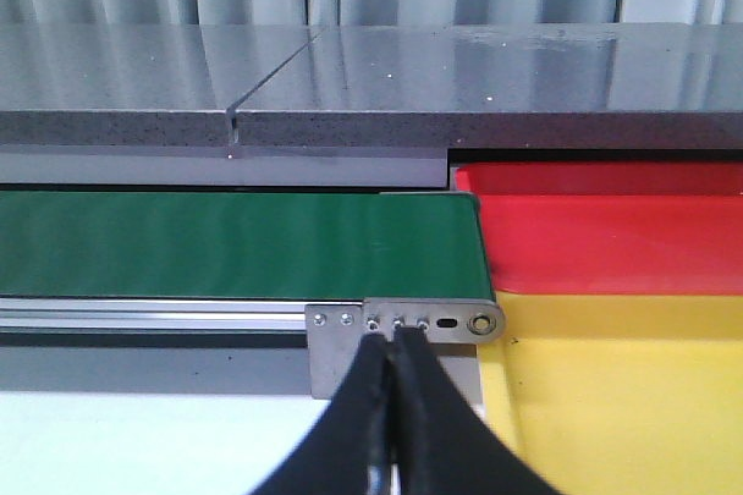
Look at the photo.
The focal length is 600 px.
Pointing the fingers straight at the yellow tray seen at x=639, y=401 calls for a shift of 14.5 centimetres right and 16.0 centimetres down.
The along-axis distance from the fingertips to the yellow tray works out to 20.1 centimetres.
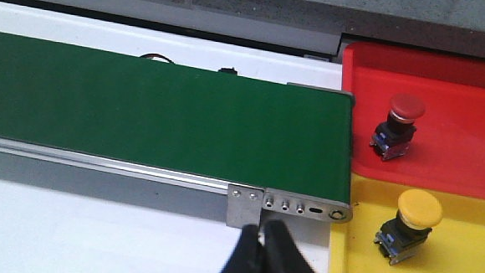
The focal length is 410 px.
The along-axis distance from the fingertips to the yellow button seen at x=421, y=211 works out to 21.4 centimetres.
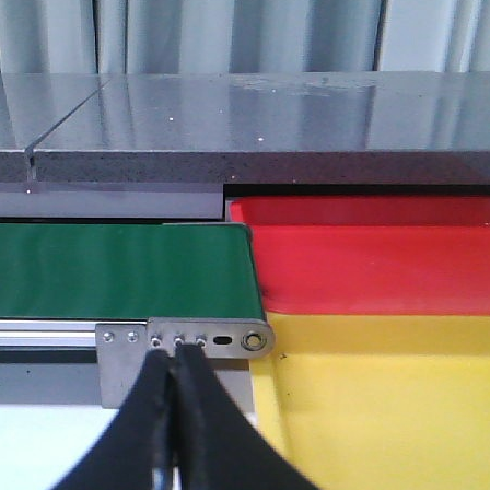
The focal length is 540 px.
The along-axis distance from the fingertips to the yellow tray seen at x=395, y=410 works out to 20.0 centimetres.
